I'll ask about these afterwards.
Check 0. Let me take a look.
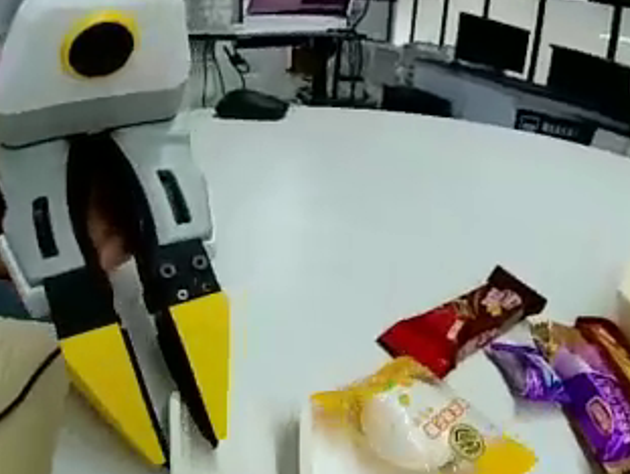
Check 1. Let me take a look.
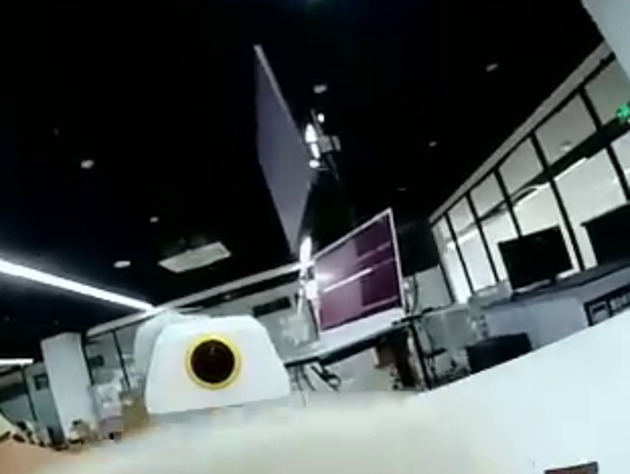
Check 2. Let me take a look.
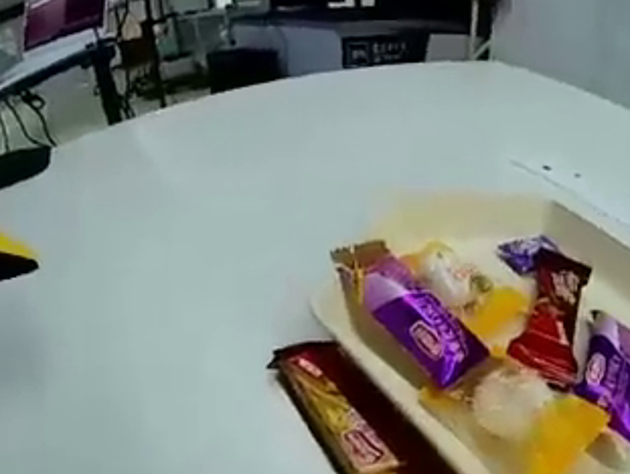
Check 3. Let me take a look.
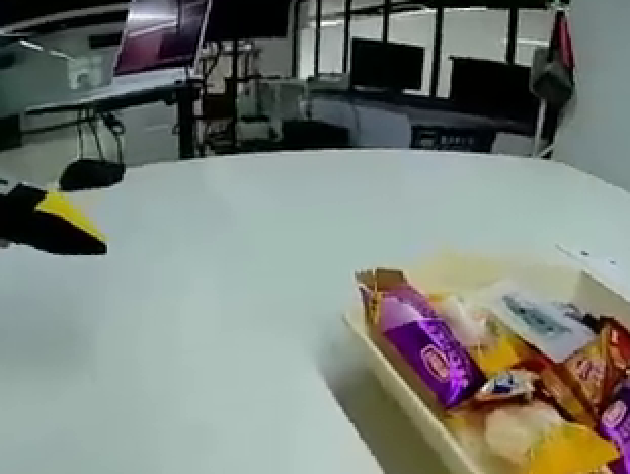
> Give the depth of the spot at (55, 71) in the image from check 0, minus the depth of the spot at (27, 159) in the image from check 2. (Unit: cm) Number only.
-34.0
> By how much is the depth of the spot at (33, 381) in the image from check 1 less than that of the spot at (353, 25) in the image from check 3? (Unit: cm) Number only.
115.3
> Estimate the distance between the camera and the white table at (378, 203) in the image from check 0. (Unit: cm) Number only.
32.9
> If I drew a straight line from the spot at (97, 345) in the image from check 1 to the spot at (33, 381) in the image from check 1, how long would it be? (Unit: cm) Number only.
103.2
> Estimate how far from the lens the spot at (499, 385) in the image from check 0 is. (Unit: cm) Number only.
16.7
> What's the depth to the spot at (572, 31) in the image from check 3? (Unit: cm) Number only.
211.0
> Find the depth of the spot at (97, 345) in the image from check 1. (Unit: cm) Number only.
417.7
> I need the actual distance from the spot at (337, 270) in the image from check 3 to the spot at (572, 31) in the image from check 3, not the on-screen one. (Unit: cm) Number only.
276.3
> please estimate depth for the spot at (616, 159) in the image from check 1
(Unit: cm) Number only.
308.5
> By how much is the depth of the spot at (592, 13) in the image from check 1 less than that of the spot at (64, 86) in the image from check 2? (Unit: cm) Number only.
147.5
